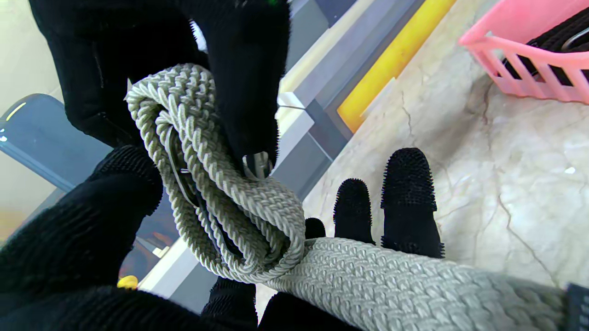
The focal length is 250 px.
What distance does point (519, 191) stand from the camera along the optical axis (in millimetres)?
188

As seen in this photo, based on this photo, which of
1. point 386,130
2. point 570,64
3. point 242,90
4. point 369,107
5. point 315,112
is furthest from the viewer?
point 369,107

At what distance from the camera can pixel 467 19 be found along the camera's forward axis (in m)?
0.467

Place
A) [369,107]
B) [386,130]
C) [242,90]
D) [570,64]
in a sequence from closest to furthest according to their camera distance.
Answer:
[242,90] < [570,64] < [386,130] < [369,107]

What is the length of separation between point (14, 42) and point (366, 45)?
1.730 feet

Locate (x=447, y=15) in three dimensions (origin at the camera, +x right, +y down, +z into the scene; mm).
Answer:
(359, -357, 561)

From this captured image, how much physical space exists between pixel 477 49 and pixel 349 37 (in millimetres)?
283

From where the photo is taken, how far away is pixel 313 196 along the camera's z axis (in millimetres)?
466

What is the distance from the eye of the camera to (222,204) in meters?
0.095

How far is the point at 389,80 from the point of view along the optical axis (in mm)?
536

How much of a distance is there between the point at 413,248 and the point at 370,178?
29.4 cm

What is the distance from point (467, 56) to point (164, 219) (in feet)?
1.682

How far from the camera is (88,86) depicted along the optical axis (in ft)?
0.317

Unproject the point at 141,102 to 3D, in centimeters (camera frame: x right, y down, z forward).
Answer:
(-5.5, -2.7, 9.3)

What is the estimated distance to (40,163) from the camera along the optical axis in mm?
296

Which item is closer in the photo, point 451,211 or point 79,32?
point 79,32

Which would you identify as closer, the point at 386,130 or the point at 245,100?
the point at 245,100

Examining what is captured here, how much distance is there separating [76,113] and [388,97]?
0.511 m

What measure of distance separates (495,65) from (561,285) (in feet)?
0.675

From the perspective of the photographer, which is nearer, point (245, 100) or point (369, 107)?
point (245, 100)

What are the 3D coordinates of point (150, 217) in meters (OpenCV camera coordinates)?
(-0.197, 0.062, 0.359)

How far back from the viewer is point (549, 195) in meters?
0.170

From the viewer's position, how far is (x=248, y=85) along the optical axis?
8.0 centimetres
